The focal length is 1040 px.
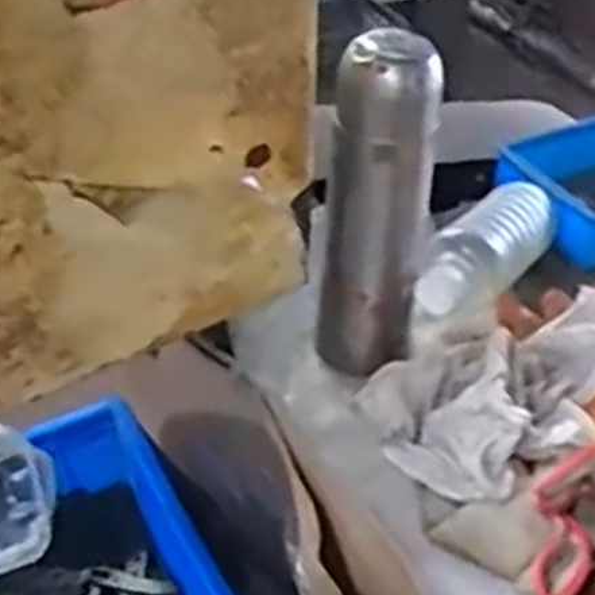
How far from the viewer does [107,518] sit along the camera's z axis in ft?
2.905

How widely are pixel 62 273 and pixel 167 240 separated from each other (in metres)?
0.056

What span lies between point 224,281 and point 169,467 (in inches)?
15.38

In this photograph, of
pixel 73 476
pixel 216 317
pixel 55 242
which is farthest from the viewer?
pixel 73 476

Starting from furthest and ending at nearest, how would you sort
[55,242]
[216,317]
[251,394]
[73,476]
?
[73,476], [251,394], [216,317], [55,242]

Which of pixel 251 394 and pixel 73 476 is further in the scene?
pixel 73 476

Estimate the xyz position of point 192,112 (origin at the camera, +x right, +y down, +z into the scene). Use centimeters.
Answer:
(-4.9, -8.6, 47.9)

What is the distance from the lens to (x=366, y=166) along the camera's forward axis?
2.112ft

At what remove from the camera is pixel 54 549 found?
0.848m

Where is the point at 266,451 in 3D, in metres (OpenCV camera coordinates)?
(-0.020, 0.098, 0.684)

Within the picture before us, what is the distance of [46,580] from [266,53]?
0.521 meters

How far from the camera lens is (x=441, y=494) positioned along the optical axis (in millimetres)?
617

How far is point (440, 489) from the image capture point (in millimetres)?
619

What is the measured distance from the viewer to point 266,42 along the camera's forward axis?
0.481 m

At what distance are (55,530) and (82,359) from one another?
36.9 cm

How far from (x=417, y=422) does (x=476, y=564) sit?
89mm

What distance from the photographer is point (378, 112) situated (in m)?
0.618

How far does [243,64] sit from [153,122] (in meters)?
0.051

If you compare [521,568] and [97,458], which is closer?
[521,568]

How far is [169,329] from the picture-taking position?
0.560 meters

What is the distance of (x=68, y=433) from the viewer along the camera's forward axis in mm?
875

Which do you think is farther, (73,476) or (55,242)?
(73,476)

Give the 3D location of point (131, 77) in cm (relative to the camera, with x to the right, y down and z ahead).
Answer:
(-7.3, -9.6, 44.7)
